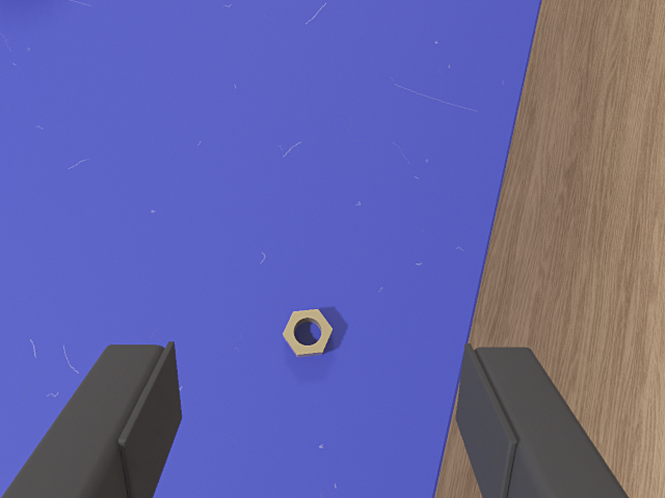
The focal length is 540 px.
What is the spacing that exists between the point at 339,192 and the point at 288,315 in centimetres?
9.0

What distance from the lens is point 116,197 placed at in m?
0.357

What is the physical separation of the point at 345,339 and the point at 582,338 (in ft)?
2.947

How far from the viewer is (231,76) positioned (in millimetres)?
390

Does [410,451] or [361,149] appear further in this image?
[361,149]

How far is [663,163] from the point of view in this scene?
1208 mm

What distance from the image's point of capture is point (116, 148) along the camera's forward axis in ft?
1.209

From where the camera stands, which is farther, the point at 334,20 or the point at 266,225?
the point at 334,20

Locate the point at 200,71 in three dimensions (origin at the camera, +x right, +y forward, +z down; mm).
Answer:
(-95, 390, -128)

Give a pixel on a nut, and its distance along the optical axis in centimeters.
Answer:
(301,319), 32.3 centimeters

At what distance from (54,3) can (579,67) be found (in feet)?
3.949

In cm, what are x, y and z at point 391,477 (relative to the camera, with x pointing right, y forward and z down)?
(3.3, 31.0, 13.1)

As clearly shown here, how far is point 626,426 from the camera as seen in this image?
1.028 m

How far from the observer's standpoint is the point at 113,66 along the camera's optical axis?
0.389 meters

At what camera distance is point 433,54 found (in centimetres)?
40.2

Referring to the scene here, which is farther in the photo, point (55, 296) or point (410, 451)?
point (55, 296)

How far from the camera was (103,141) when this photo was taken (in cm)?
37.0

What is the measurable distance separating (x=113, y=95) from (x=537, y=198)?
3.243 ft
